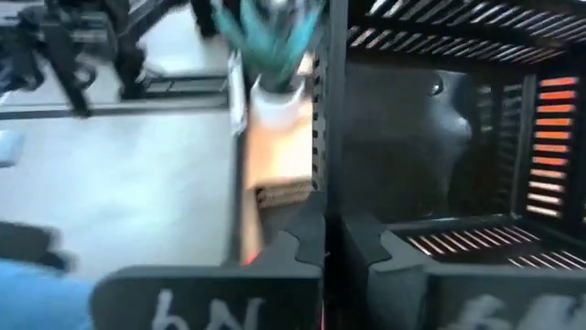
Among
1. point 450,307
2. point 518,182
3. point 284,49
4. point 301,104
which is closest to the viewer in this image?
point 450,307

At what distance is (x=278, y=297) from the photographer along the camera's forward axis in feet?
0.11

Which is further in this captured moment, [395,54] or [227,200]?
[227,200]

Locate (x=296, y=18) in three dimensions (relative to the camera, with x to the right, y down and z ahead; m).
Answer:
(0.005, -0.239, 0.480)

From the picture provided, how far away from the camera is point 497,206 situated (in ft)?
0.81

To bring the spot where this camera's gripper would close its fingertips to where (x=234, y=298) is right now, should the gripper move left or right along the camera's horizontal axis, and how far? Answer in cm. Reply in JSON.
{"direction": "left", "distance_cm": 1.7}

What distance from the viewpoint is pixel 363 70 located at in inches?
7.86

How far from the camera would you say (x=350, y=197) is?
0.674 ft

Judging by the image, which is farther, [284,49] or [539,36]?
[284,49]

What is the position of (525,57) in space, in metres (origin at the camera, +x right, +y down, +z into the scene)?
(0.175, -0.082, 0.222)

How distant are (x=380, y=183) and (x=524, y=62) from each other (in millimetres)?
155

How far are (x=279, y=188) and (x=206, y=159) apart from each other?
182 millimetres

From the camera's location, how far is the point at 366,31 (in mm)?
177

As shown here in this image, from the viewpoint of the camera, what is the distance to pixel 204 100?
2.203ft

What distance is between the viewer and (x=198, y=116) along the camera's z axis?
2.183 ft

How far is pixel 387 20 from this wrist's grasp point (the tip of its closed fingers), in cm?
12.5

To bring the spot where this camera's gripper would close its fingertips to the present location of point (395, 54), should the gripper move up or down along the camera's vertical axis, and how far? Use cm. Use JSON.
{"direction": "up", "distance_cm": 9.6}

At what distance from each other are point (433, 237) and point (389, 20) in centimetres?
15.1

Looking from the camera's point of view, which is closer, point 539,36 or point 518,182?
point 539,36

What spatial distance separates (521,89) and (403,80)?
11.1cm

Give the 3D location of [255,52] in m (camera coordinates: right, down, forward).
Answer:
(-0.065, -0.191, 0.500)

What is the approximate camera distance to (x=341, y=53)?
9.3 centimetres

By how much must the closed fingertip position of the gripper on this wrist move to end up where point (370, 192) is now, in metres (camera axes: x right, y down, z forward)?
(0.044, 0.000, 0.102)

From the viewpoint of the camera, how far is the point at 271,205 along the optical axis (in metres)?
0.51

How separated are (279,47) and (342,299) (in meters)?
0.48

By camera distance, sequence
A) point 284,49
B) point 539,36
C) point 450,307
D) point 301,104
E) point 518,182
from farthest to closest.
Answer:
point 301,104 → point 284,49 → point 518,182 → point 539,36 → point 450,307

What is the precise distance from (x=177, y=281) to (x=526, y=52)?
0.28 meters
